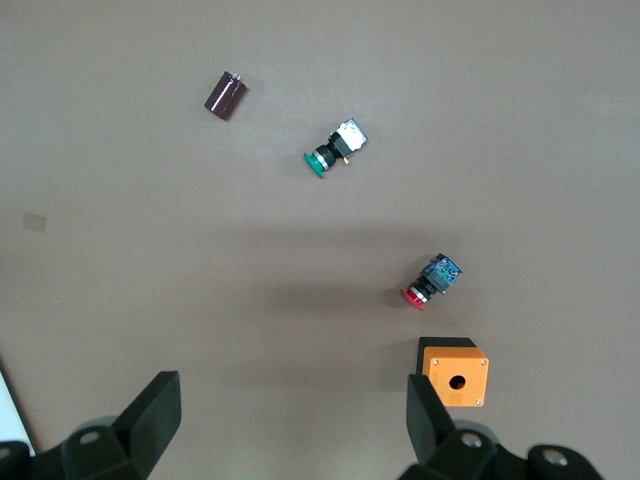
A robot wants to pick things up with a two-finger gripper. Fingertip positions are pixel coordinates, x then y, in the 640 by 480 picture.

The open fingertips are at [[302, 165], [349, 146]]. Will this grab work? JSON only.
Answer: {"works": false, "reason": "finger_hits_object"}

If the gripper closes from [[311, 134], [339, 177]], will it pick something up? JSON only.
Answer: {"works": true}

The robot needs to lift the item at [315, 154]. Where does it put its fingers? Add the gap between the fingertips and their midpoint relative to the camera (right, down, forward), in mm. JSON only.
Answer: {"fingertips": [[322, 131], [350, 168]], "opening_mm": 60, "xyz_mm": [19, -118, 501]}

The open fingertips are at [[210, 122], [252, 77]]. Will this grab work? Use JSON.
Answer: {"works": true}

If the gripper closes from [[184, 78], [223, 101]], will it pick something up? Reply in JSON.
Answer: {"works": false, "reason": "finger_hits_object"}

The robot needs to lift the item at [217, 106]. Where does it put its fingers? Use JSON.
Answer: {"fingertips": [[210, 85], [244, 109]]}

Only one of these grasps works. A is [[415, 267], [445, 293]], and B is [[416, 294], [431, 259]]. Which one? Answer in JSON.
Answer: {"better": "A", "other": "too_narrow"}

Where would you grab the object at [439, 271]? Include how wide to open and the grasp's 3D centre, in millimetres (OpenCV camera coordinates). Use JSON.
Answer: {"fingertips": [[413, 264], [446, 294]], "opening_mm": 65, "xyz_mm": [150, 53, 537]}

